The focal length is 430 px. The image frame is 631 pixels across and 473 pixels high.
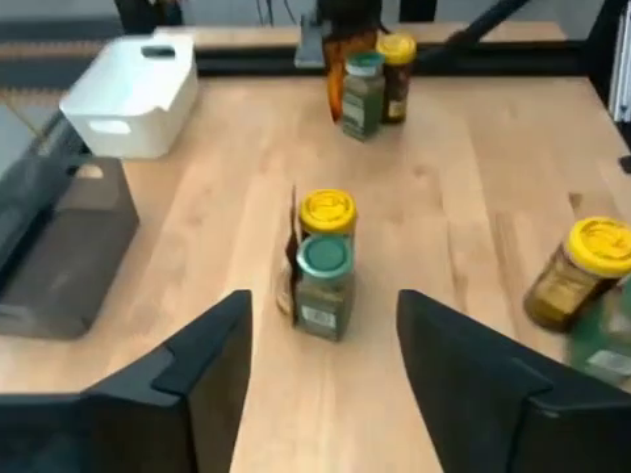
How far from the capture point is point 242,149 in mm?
583

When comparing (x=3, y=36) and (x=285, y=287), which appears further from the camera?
(x=3, y=36)

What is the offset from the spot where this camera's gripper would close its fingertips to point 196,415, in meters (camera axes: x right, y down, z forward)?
(-0.019, 0.006, -0.049)

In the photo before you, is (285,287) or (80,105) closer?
(285,287)

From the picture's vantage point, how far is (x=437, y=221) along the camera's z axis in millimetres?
491

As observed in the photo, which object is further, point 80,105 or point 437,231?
point 80,105

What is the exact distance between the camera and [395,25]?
2.562ft

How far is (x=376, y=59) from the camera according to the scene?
517mm

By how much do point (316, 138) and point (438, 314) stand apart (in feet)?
1.722

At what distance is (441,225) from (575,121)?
0.275 metres

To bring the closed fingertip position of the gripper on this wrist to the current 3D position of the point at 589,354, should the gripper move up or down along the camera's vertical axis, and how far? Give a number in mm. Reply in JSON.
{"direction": "down", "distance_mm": 73}

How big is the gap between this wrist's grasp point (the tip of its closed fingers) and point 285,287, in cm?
29.6

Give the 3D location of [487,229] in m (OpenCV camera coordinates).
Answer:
(0.187, -0.008, 0.481)

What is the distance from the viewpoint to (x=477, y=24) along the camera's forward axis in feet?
2.041

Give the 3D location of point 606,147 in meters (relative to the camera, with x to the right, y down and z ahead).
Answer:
(0.365, -0.112, 0.561)

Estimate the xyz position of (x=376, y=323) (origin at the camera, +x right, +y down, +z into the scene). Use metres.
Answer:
(0.057, 0.083, 0.410)

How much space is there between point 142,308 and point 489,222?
0.386 metres

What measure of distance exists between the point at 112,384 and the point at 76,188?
0.512 metres

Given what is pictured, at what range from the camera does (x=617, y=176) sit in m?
0.528

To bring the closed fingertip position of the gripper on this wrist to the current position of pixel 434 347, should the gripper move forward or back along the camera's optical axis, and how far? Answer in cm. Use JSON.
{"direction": "back", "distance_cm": 2.5}

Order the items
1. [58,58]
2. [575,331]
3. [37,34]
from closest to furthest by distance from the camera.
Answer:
[575,331], [58,58], [37,34]

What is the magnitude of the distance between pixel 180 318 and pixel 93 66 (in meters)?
0.409

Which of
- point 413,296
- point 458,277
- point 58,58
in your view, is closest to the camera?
point 413,296

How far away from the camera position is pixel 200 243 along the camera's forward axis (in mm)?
480

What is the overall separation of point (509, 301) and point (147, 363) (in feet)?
1.371

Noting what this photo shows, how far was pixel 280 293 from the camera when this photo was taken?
42.5cm

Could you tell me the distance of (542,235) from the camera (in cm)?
47.4
